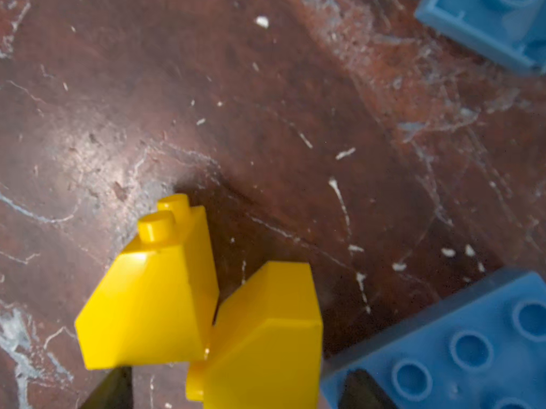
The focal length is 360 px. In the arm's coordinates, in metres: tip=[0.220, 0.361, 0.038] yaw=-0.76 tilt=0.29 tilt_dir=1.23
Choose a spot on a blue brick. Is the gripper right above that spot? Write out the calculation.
Blue brick: pixel (499, 383)
Where the gripper would land: (228, 385)
Offset right in the picture ≈ 0.072 m
Offset up in the picture ≈ -0.002 m
Picture right, in the arm's axes = (cos(yaw), sin(yaw)) = (cos(-0.76), sin(-0.76)) = (0.725, -0.689)
Picture up, in the arm's axes = (-sin(yaw), cos(yaw)) = (0.689, 0.725)
Move = offset right · picture right + offset up · picture up = 0.072 · (0.725, -0.689) + (-0.002) · (0.689, 0.725) = (0.051, -0.051) m
New position = tip + move = (0.220, 0.361) + (0.051, -0.051) = (0.271, 0.310) m
Length of the move = √(0.051² + (-0.051)²) = 0.072 m
Lined up (within 0.02 m)? 0.072 ≥ 0.02, so no
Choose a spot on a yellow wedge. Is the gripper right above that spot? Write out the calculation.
Yellow wedge: pixel (267, 356)
Where the gripper would land: (228, 385)
Offset right in the picture ≈ 0.009 m
Offset up in the picture ≈ 0.012 m
Picture right, in the arm's axes = (cos(yaw), sin(yaw)) = (cos(-0.76), sin(-0.76)) = (0.725, -0.689)
Picture up, in the arm's axes = (-sin(yaw), cos(yaw)) = (0.689, 0.725)
Move = offset right · picture right + offset up · picture up = 0.009 · (0.725, -0.689) + 0.012 · (0.689, 0.725) = (0.015, 0.002) m
New position = tip + move = (0.220, 0.361) + (0.015, 0.002) = (0.235, 0.363) m
Length of the move = √(0.015² + 0.002²) = 0.015 m
Lined up (within 0.02 m)? 0.015 < 0.02, so yes
